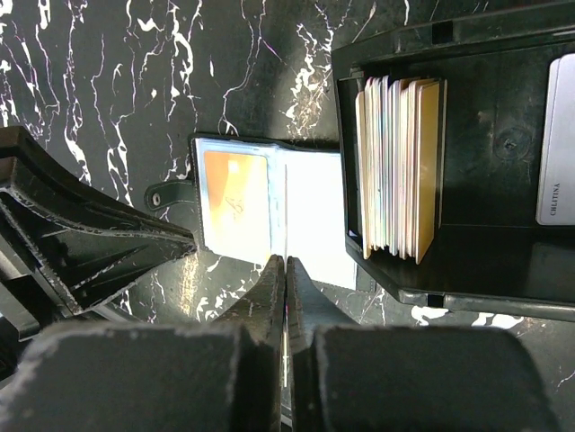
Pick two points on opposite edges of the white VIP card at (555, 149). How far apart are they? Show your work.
True span ~ 8.4 cm
Opposite edges: (555, 60), (555, 224)
Span in pixels = 224 - 60 = 164 px
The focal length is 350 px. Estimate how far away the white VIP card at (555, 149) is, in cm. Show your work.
Distance from the camera = focal length * true span / span in pixels = 350 * 8.4 / 164 = 17.9 cm
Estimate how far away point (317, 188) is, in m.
0.229
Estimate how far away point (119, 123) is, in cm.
30.3
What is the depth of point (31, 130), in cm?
35.2
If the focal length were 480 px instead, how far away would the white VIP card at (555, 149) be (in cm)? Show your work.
Distance from the camera = focal length * true span / span in pixels = 480 * 8.4 / 164 = 24.6 cm
